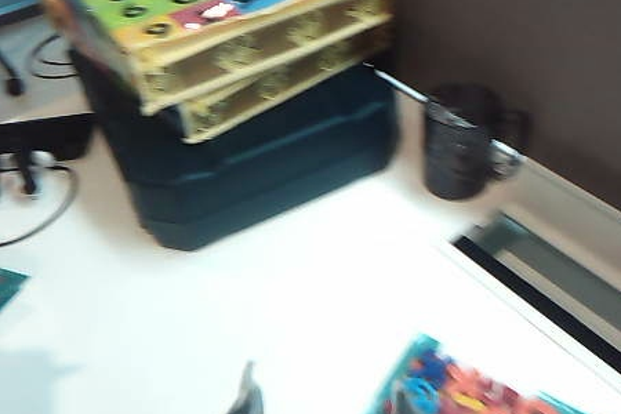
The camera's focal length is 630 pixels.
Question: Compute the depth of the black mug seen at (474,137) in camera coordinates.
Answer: 0.599 metres.

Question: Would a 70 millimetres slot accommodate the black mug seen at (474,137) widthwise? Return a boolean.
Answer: False

